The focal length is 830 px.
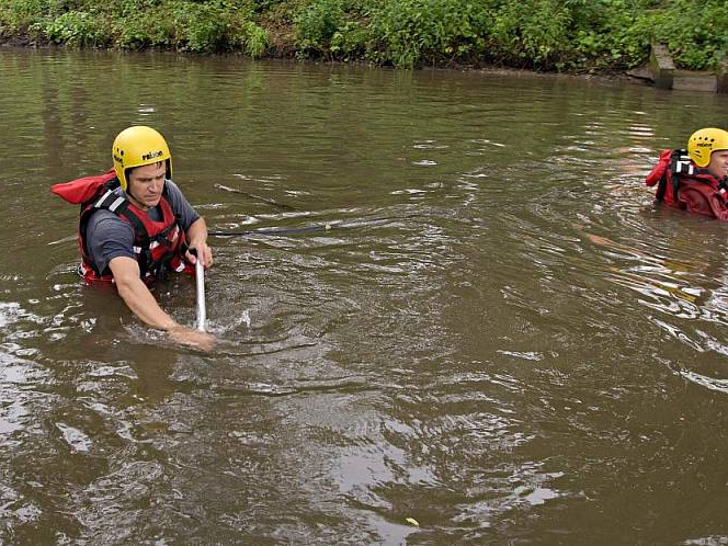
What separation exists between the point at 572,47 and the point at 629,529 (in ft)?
61.8

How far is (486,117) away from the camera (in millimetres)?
13961

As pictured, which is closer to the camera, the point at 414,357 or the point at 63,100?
the point at 414,357

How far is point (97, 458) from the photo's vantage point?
402cm

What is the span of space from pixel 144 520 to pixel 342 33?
69.7ft

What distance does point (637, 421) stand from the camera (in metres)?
4.29

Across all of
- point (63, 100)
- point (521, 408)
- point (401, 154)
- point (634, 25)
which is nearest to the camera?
point (521, 408)

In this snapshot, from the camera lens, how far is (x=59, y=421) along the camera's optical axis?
4.39 meters

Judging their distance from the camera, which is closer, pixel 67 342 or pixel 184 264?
pixel 67 342

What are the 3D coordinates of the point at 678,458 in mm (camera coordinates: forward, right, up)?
(3950, 1513, -895)

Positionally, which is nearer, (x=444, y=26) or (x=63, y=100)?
(x=63, y=100)

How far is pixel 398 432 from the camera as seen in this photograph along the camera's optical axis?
4.23 meters

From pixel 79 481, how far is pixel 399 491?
1.46m

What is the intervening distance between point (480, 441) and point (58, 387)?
7.89 ft

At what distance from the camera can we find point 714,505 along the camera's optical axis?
11.8ft

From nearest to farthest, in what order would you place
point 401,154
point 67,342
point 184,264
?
point 67,342, point 184,264, point 401,154

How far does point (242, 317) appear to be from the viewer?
566 cm

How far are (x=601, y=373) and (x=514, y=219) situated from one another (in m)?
3.37

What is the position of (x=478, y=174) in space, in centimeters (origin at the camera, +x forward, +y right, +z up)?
(987, 137, 117)

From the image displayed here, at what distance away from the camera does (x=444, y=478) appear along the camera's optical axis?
383 centimetres

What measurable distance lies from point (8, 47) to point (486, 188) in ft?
78.5

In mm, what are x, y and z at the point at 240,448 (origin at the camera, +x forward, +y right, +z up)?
(4094, -604, -863)

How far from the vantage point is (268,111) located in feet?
47.4
